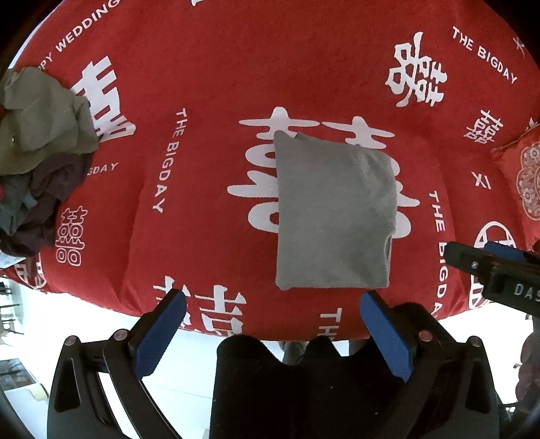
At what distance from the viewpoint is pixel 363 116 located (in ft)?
1.421

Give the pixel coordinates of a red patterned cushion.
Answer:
[527, 182]

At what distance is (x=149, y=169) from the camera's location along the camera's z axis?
0.451 meters

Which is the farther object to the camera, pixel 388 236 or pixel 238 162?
pixel 238 162

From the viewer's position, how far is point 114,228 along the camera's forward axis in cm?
41.2

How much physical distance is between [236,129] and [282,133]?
4.66 inches

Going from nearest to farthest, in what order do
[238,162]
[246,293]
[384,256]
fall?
[384,256] < [246,293] < [238,162]

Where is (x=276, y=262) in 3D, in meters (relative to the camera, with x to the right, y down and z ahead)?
(0.008, 0.056, 0.362)

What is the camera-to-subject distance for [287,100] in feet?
1.371

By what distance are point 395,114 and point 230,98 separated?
41.2cm

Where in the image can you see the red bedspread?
(203, 84)

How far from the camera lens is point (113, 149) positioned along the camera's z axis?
468mm

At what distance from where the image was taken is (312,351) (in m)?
0.344

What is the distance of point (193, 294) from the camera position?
36.8cm

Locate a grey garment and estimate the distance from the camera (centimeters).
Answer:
(331,216), 32.1 centimeters

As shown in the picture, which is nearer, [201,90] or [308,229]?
[308,229]

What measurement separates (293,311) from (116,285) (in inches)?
16.50

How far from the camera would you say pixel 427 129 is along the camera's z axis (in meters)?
0.408

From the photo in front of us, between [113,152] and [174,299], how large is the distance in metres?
0.624

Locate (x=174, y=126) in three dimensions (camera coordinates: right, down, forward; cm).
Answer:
(-26.5, -28.3, 47.3)
